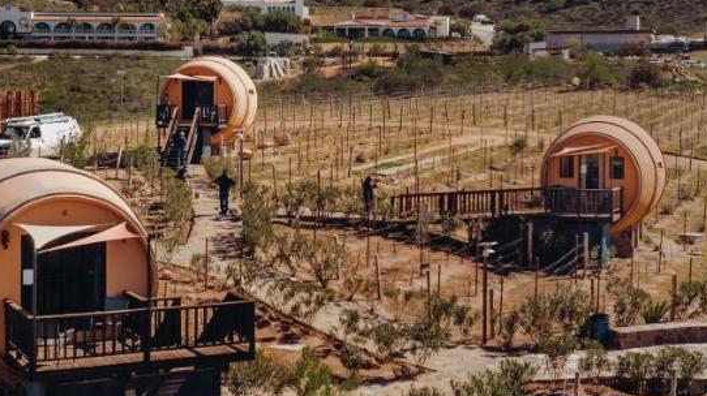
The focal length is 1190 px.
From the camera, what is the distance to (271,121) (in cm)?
4940

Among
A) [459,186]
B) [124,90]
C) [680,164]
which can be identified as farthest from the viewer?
[124,90]

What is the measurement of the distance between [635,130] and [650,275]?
4284 mm

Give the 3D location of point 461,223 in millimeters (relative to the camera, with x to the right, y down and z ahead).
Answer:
(2816, 660, 31054)

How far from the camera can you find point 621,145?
29798 millimetres

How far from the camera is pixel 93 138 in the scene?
42.3 metres

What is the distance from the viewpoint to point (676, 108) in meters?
57.3

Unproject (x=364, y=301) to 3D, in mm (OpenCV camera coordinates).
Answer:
(243, 2159, 24987)

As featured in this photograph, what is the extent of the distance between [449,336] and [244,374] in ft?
18.4

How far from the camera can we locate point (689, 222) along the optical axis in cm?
3448

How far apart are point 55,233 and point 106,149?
23.7 metres

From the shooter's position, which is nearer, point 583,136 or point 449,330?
point 449,330

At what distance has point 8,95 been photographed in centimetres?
4412

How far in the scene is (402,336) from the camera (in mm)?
21757

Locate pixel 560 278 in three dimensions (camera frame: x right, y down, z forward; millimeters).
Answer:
(4902, 1898, 28123)

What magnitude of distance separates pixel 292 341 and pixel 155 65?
159 feet

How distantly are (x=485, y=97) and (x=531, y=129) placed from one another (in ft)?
38.0

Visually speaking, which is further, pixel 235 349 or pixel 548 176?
pixel 548 176

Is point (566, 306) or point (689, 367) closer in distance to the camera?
point (689, 367)

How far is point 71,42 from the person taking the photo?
77461 millimetres

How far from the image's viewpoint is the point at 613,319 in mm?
24191

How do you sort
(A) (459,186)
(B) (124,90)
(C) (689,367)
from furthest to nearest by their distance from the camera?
(B) (124,90)
(A) (459,186)
(C) (689,367)

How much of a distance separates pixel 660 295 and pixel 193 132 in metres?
17.5
